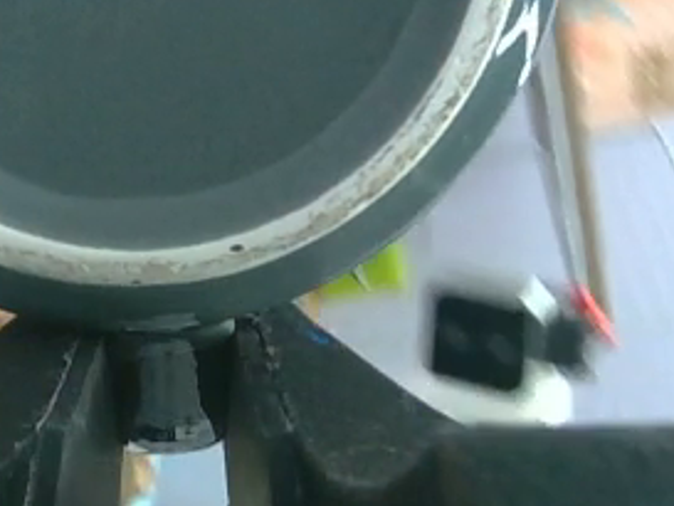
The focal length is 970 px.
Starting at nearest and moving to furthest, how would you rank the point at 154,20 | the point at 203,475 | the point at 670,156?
the point at 154,20, the point at 670,156, the point at 203,475

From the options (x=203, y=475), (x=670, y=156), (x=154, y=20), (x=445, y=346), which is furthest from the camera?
(x=203, y=475)

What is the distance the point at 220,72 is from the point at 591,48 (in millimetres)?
499

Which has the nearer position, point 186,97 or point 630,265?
point 186,97

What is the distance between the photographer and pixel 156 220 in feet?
0.291

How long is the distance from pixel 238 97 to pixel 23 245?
0.078 ft

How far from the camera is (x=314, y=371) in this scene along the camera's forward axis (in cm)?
9.2

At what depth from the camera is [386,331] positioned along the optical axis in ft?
2.765

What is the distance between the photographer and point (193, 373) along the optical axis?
10.1 centimetres

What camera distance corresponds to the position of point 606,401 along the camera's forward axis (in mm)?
809

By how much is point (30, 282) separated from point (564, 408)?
35.0cm

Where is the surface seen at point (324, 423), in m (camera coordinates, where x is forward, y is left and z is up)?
(0.079, 0.001, -0.013)

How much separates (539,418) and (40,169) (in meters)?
0.338

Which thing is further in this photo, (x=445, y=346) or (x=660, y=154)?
(x=660, y=154)

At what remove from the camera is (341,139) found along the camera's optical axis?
0.090 meters

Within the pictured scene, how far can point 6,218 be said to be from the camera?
86mm

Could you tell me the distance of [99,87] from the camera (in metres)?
0.085

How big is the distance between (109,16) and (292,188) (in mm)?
23

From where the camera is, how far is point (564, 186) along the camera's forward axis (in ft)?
1.679

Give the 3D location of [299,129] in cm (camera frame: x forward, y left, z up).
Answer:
(8.9, 0.3, 1.1)

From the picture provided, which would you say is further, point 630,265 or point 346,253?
point 630,265

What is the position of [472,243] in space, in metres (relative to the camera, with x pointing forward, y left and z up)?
(0.846, -0.112, 0.010)

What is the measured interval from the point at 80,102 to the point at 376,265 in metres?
0.493
